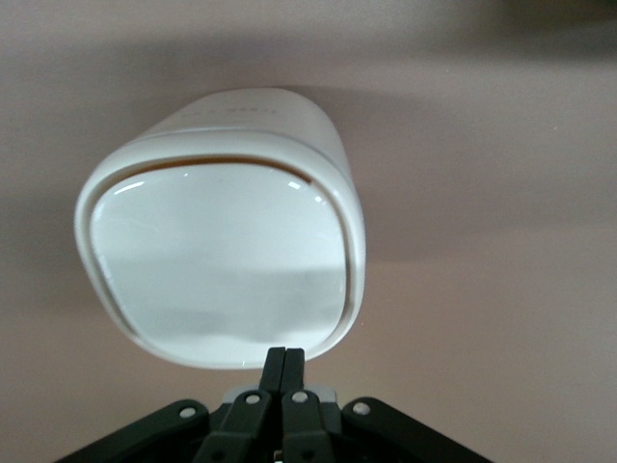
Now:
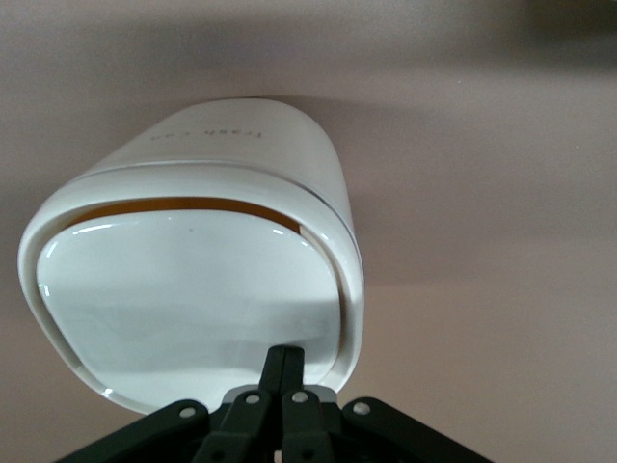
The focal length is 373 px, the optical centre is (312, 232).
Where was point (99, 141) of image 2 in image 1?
[125, 130]
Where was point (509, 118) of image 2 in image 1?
[493, 102]
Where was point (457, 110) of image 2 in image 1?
[446, 96]
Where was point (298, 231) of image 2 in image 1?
[308, 187]
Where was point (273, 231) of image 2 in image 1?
[289, 184]
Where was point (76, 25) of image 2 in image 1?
[108, 27]
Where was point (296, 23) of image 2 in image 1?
[301, 21]
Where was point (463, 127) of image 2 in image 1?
[452, 112]
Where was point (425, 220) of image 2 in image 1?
[421, 199]
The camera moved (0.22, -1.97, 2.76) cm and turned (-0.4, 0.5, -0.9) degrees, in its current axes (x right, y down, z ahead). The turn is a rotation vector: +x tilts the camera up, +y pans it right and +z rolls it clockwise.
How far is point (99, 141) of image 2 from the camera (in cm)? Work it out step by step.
In image 1: (125, 130)
Lens distortion: small
Without the rotation = (125, 130) rotated by (0.4, -0.5, 0.9) degrees = (122, 124)
Parallax in x = 122 - 99 = 23 px
Pixels from centre = 122 - 312 = -190 px
Depth = (focal length * move right - pixels from centre * move ahead) / parallax = (373 * 0.22 - (-190) * 2.76) / 23 = (82.06 - (-524.4)) / 23 = 606.46 / 23 = 26.4 cm
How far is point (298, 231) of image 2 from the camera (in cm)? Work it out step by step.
In image 1: (308, 187)
Lens distortion: small
Without the rotation = (308, 187) rotated by (0.4, -0.5, 0.9) degrees = (305, 184)
Parallax in y = 184 - 231 = -47 px
Pixels from centre = 184 - 232 = -48 px
Depth = (focal length * move down - pixels from centre * move ahead) / parallax = (373 * (-1.97) - (-48) * 2.76) / (-47) = (-734.81 - (-132.48)) / (-47) = -602.33 / (-47) = 12.8 cm
